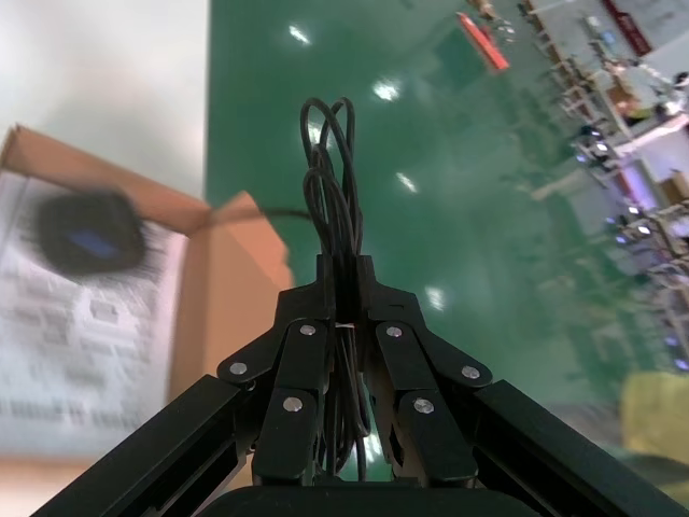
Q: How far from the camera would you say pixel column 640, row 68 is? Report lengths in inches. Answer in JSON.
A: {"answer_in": 224.0}
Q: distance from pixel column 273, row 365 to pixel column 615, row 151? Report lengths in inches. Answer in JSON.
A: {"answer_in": 251.6}
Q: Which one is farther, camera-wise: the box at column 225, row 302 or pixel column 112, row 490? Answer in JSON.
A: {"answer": "box at column 225, row 302"}
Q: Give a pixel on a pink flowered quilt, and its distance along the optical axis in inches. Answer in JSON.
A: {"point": null, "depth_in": null}
